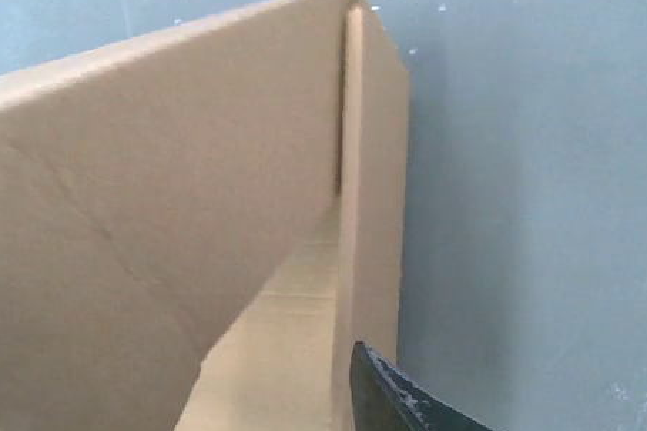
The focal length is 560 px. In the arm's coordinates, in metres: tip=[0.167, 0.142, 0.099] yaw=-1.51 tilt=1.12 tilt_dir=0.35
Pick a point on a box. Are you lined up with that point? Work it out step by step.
Box: pixel (255, 269)
Going straight down, the gripper lands at: (371, 364)
Error right in the image ≈ 0.008 m (as if seen from straight overhead; perspective puts the point's pixel left of the landing spot)
Error up in the image ≈ 0.021 m
Image right, in the arm's axes = (cos(yaw), sin(yaw)) = (cos(-1.51), sin(-1.51)) = (0.061, -0.998)
Image up, in the arm's axes = (-sin(yaw), cos(yaw)) = (0.998, 0.061)
Move = error right × image right + error up × image up = 0.008 × (0.061, -0.998) + 0.021 × (0.998, 0.061) = (0.021, -0.007) m
Target = tip + move = (0.167, 0.142) + (0.021, -0.007) = (0.188, 0.135) m
Distance to move = √(0.021² + (-0.007)²) = 0.022 m
Lined up (within 0.02 m)? 0.022 ≥ 0.02, so no
